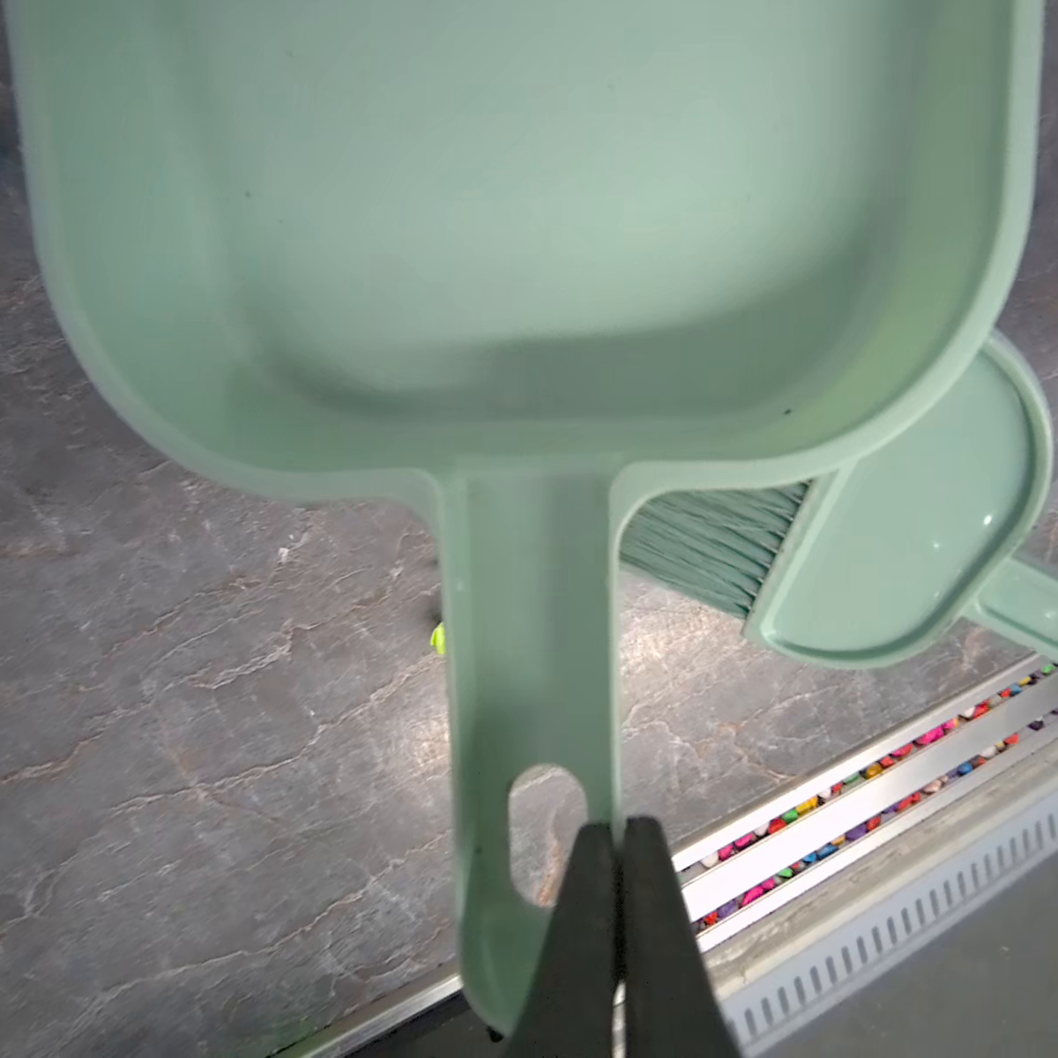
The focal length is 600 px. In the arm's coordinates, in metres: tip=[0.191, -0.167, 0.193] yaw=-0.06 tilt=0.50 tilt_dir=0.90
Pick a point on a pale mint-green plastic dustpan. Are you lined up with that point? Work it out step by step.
Pale mint-green plastic dustpan: at (517, 266)
Where the gripper would land: (476, 617)
Gap right in the image ≈ -0.007 m (measured in the arm's xy plane; from this camera angle, the point appears right of the landing spot)
Gap up in the image ≈ 0.096 m
Image right, in the arm's axes = (cos(yaw), sin(yaw)) = (cos(-0.06), sin(-0.06)) = (0.998, -0.060)
Image up, in the arm's axes = (-sin(yaw), cos(yaw)) = (0.060, 0.998)
Move = gap right × image right + gap up × image up = -0.007 × (0.998, -0.060) + 0.096 × (0.060, 0.998) = (-0.001, 0.096) m
New position = tip + move = (0.191, -0.167) + (-0.001, 0.096) = (0.190, -0.071) m
Length of the move = √((-0.001)² + 0.096²) = 0.096 m
Lined up (within 0.02 m)? 0.096 ≥ 0.02, so no
